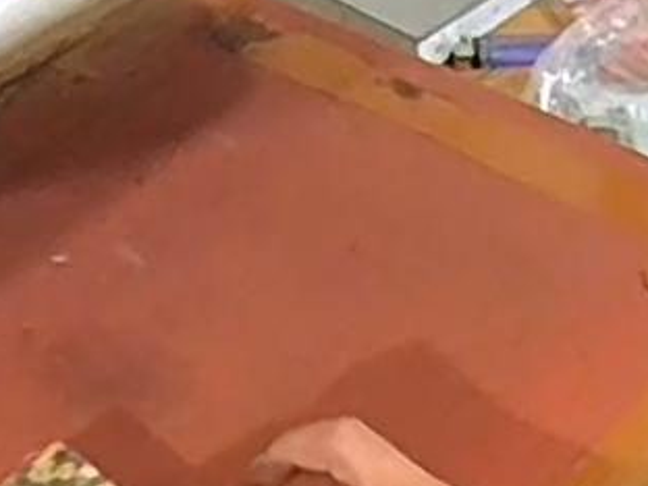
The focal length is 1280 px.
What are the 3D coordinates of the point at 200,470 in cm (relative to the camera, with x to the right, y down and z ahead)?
(-4.3, 8.1, 46.0)

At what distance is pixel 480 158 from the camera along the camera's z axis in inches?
22.45

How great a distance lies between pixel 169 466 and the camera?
1.514ft

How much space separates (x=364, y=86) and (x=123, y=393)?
0.677 ft

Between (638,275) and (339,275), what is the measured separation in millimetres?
121

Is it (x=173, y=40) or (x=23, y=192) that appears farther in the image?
(x=173, y=40)

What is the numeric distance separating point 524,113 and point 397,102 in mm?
60

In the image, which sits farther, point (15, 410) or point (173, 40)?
point (173, 40)

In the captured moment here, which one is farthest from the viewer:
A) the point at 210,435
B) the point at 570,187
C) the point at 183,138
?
the point at 183,138

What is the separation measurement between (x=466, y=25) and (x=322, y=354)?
413mm

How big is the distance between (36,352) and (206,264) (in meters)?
0.08

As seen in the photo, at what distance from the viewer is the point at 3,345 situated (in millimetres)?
519

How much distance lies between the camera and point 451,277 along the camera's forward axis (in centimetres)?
51.8

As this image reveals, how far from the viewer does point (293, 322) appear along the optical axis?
20.03 inches

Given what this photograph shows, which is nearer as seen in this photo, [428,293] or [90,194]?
[428,293]

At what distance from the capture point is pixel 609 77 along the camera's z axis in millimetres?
785

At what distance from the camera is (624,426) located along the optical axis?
45.0cm

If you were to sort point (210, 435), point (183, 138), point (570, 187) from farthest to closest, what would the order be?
point (183, 138) → point (570, 187) → point (210, 435)

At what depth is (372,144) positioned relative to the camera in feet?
1.92

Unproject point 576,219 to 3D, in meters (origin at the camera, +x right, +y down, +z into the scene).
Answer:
(0.106, -0.010, 0.533)

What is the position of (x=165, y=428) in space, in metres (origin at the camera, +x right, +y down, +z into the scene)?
(-0.058, 0.068, 0.475)

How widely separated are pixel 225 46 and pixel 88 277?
16.6 centimetres

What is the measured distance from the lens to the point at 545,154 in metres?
0.56
